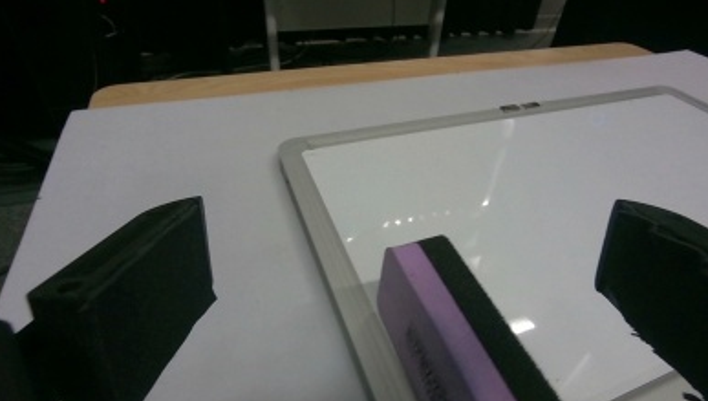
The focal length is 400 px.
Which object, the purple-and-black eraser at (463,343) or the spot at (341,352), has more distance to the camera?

In terms of distance to the camera, between the purple-and-black eraser at (463,343) and the spot at (341,352) the larger belongs to the spot at (341,352).

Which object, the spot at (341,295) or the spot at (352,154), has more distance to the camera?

In terms of distance to the camera, between the spot at (341,295) and the spot at (352,154) the larger belongs to the spot at (352,154).

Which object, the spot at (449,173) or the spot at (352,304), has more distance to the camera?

In terms of distance to the camera, between the spot at (449,173) and the spot at (352,304) the larger belongs to the spot at (449,173).

